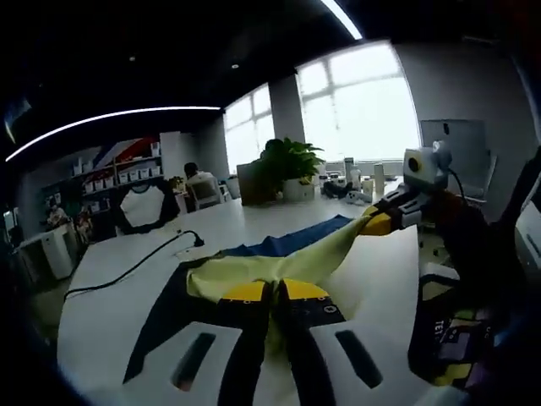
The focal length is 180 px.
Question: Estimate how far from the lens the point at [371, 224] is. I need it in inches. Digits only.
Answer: 8.6

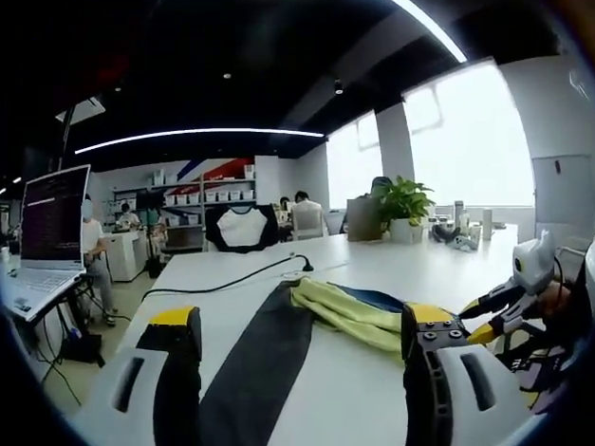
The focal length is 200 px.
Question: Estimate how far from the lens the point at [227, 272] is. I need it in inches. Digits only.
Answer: 27.0

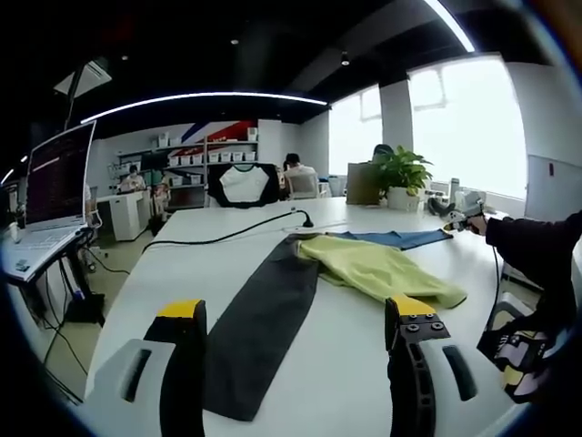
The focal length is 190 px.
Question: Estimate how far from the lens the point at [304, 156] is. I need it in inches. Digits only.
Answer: 217.5

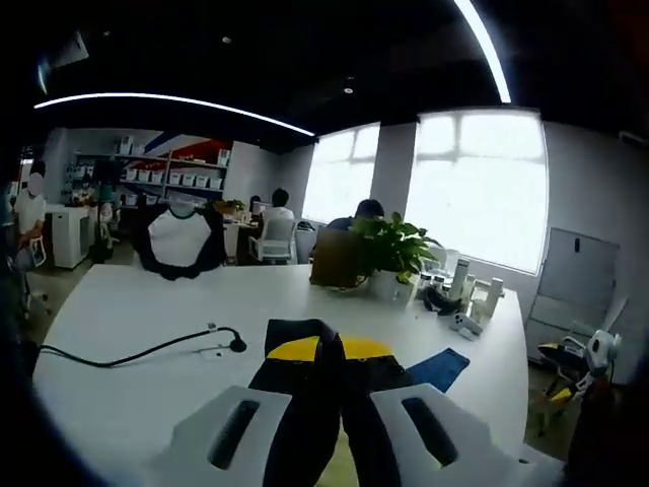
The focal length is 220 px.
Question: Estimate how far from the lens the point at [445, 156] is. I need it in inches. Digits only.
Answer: 87.2

